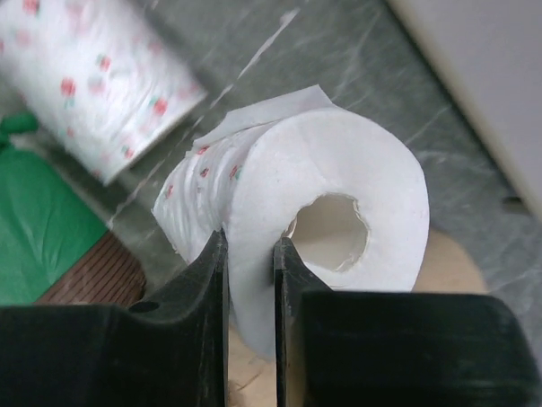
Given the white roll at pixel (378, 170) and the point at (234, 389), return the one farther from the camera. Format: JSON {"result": "point at (234, 389)"}
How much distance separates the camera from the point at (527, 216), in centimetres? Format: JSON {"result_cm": 52.2}
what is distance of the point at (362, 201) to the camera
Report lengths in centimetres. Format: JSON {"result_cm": 16.1}
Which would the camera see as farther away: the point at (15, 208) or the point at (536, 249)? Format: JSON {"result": "point at (536, 249)"}
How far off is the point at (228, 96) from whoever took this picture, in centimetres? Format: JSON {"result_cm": 35.5}
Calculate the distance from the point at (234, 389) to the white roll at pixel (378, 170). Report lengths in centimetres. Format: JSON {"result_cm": 18.4}
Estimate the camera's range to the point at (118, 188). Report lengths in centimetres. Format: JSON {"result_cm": 32.5}
